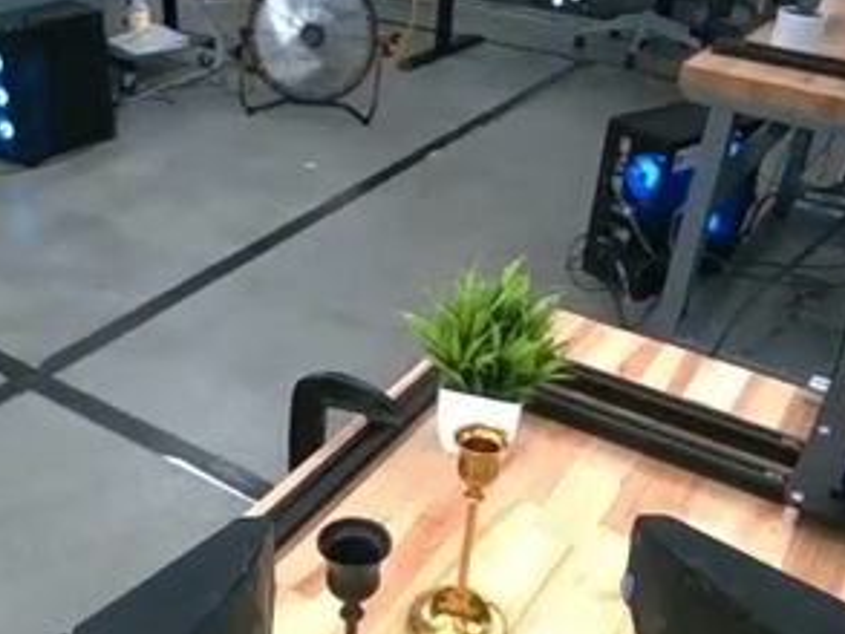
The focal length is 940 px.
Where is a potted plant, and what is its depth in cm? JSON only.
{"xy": [485, 332], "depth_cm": 74.9}
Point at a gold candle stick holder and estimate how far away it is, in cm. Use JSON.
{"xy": [454, 623], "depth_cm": 65.6}
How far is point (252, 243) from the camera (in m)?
3.268
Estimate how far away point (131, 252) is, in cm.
318.6
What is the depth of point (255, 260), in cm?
316.1
